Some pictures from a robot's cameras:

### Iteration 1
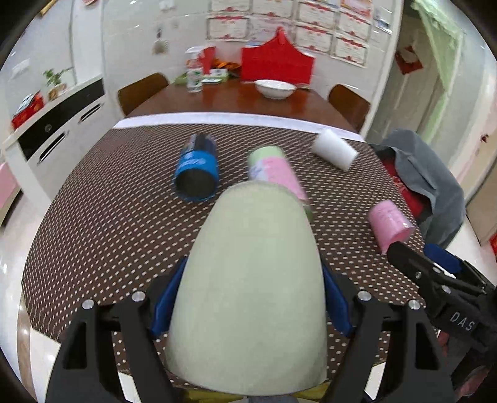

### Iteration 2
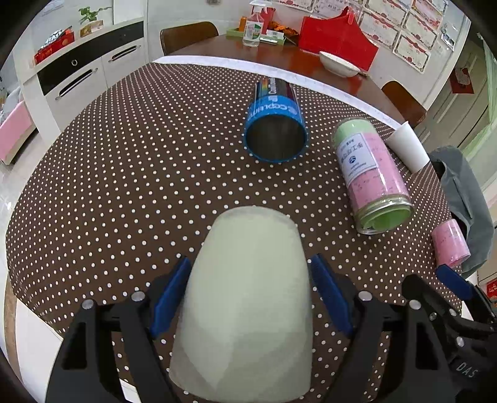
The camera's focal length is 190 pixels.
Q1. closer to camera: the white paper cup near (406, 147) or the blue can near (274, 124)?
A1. the blue can

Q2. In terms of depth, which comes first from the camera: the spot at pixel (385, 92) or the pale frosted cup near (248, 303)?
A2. the pale frosted cup near (248, 303)

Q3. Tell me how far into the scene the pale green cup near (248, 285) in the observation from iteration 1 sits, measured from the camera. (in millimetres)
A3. 71 mm

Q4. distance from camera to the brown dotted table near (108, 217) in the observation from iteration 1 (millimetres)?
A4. 258 mm

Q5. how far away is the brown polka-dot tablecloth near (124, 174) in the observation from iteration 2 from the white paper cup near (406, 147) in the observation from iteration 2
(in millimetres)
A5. 448 mm

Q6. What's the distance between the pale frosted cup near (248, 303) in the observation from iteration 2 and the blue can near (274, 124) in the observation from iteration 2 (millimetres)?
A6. 162 mm

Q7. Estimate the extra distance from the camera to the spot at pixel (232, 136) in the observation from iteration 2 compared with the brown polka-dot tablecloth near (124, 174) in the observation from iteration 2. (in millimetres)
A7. 51 mm

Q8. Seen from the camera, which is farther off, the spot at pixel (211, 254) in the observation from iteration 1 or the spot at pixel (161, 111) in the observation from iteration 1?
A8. the spot at pixel (161, 111) in the observation from iteration 1

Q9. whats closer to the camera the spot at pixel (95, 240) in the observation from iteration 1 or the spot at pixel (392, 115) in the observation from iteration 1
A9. the spot at pixel (95, 240) in the observation from iteration 1

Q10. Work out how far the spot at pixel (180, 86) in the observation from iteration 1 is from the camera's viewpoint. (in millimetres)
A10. 780 mm

